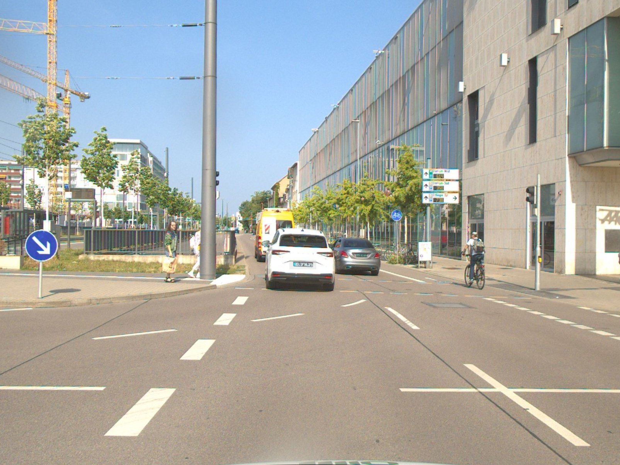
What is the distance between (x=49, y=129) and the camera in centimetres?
2384

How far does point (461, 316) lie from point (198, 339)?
18.8 feet

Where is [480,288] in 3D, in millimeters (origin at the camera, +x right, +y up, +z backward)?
(5740, -1779, -21011)

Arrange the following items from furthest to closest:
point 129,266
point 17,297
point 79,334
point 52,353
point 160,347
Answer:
point 129,266, point 17,297, point 79,334, point 160,347, point 52,353

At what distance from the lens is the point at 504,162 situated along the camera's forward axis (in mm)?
30689

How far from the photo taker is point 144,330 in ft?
32.2

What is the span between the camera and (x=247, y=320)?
1140 cm

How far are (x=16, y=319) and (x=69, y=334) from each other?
2.01 metres

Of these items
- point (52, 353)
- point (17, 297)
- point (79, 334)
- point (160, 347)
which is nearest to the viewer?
point (52, 353)

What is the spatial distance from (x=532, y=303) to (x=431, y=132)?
28.8 metres

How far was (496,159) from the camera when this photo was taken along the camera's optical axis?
3173 cm

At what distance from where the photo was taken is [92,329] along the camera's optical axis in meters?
10.0

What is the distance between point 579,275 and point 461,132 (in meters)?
13.9

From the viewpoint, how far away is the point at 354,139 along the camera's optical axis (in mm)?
71241

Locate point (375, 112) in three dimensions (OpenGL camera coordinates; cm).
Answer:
(634, 1105, -6027)

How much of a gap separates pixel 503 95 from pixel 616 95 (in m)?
8.69

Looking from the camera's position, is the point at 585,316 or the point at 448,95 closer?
the point at 585,316

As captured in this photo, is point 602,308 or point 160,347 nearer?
point 160,347

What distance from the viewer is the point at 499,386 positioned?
6.61 m

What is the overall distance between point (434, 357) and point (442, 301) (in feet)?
23.9

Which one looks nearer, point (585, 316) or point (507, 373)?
point (507, 373)

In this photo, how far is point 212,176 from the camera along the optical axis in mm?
18972

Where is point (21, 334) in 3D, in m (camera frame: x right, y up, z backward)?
(-4.28, -1.45, -9.32)
